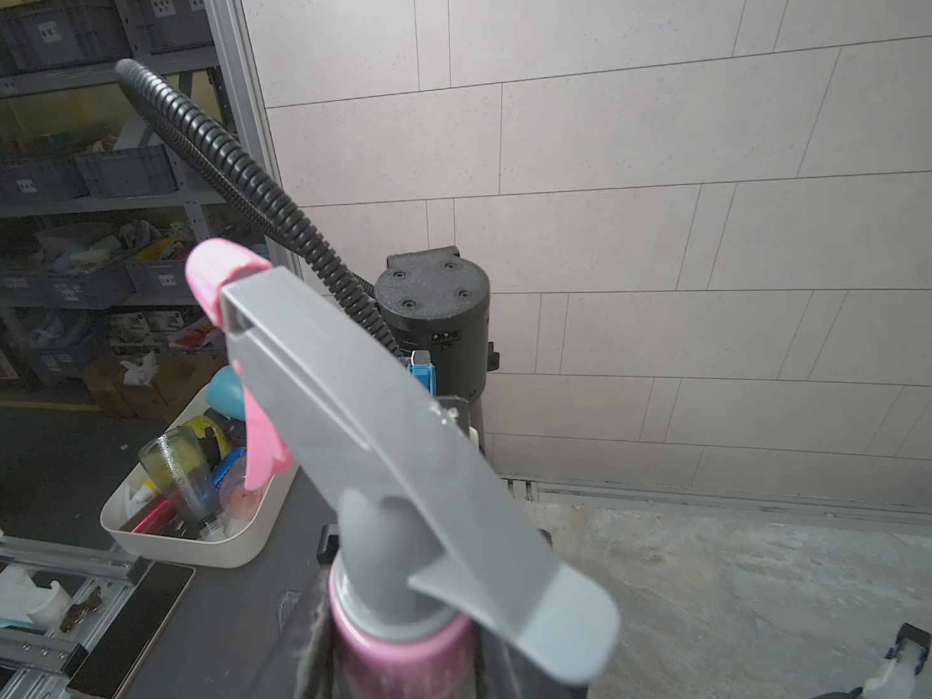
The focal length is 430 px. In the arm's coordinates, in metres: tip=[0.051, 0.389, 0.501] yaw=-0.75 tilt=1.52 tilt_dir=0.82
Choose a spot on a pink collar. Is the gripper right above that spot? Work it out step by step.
Pink collar: at (400, 650)
Spot straight below the gripper: (406, 586)
Gap right in the picture: about 0.001 m
Gap up in the picture: about -0.018 m
Picture right, in the arm's axes = (cos(yaw), sin(yaw)) = (cos(-0.75), sin(-0.75)) = (0.732, -0.682)
Picture up, in the arm's axes = (-sin(yaw), cos(yaw)) = (0.682, 0.732)
Move = gap right * picture right + gap up * picture up = 0.001 * (0.732, -0.682) + (-0.018) * (0.682, 0.732) = (-0.012, -0.014) m
Goal = tip + move = (0.051, 0.389) + (-0.012, -0.014) = (0.039, 0.375) m
Distance to move = sqrt((-0.012)^2 + (-0.014)^2) = 0.018 m
Lined up (within 0.02 m)? 0.018 < 0.02, so yes
